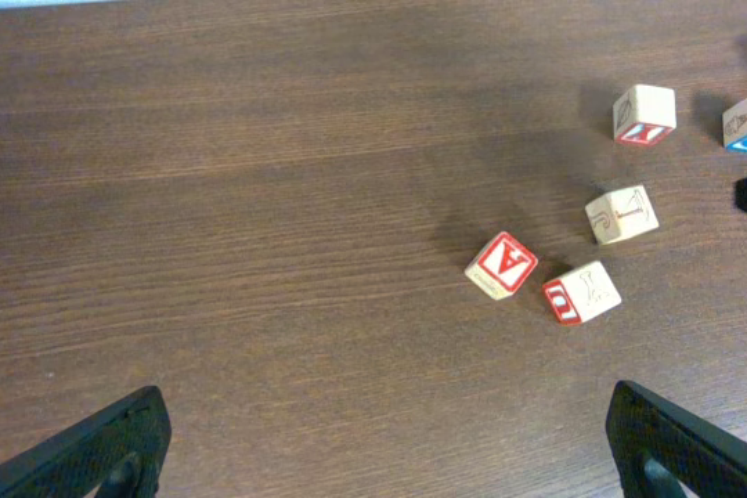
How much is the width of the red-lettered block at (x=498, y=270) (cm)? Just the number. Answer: 3.2
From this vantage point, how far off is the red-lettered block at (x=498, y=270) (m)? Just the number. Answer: 0.279
